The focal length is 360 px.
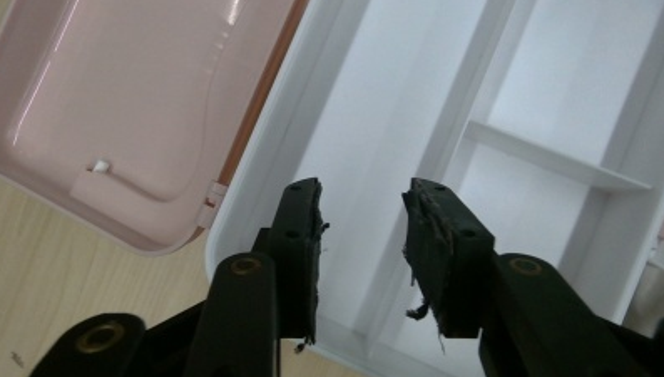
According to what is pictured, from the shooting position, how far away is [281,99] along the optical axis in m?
0.159

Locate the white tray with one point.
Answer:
[398,91]

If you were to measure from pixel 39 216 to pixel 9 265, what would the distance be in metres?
0.046

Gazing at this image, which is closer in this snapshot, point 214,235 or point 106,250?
point 214,235

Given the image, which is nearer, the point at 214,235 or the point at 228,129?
the point at 214,235

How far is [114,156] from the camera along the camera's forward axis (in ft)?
0.965

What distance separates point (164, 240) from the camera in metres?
0.286

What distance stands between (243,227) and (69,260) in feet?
0.704

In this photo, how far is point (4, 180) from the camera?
0.971 feet

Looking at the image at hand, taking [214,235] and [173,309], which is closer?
[214,235]

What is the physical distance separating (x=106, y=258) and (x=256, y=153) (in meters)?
0.212

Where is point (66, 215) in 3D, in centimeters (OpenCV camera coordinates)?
(-21.6, 2.2, 29.3)

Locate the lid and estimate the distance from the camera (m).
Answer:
[132, 99], 0.296 m

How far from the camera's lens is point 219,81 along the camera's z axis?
0.291m

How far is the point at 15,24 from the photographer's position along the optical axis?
0.309 meters

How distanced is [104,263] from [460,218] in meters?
0.300

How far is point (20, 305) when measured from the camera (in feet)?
0.960

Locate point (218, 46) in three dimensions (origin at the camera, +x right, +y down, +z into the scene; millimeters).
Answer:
(-92, -115, 293)

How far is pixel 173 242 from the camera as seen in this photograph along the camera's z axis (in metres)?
0.284
